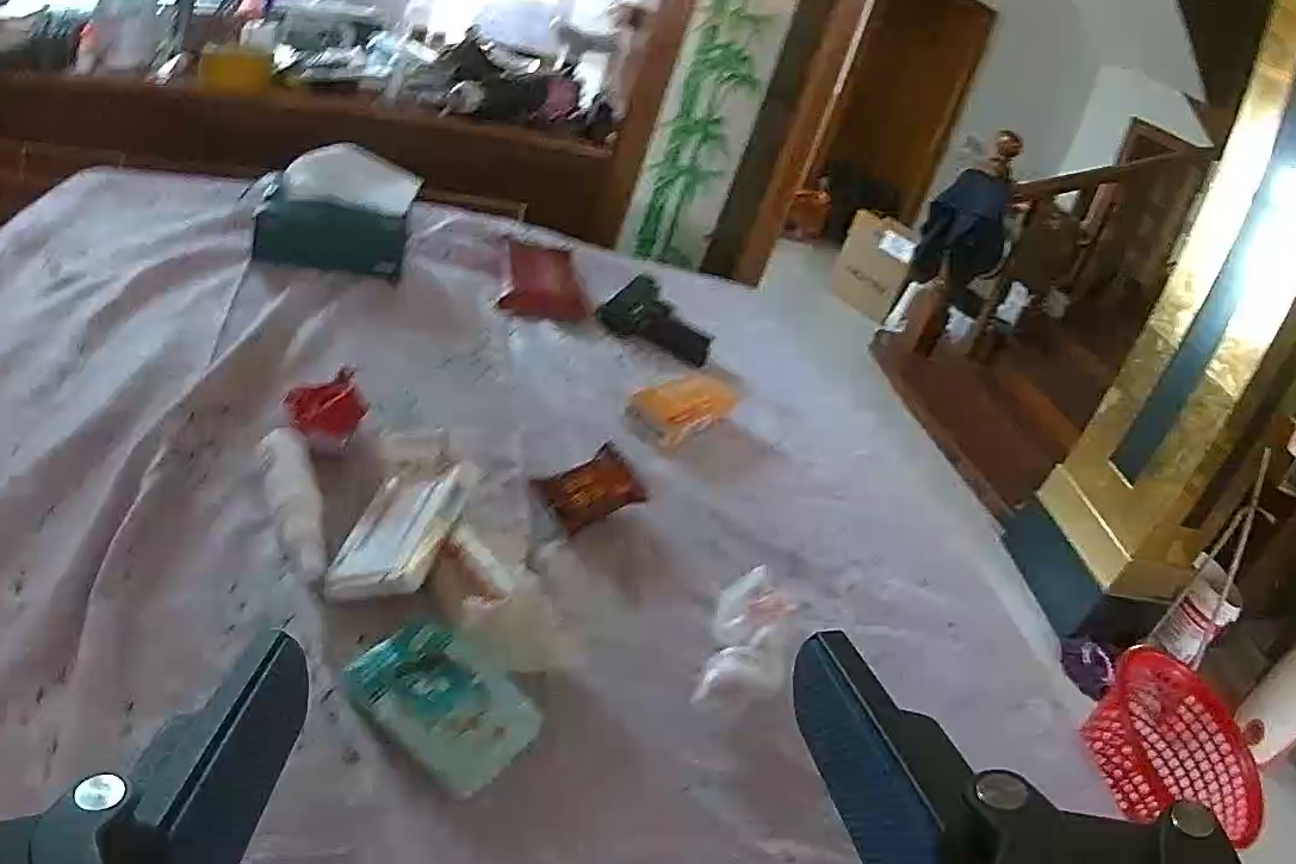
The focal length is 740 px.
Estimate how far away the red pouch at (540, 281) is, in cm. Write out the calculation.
Real size ≈ 7.3 cm
Endpoints: (509, 276), (582, 288)
Apparent size = √((582 - 509)² + (288 - 276)²) = 74 px
Distance from the camera = focal length · real size / apparent size = 740 · 7.3 / 74 = 73.0 cm
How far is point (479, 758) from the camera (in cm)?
28.9
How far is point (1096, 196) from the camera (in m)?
2.68
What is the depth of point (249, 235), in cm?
65.9
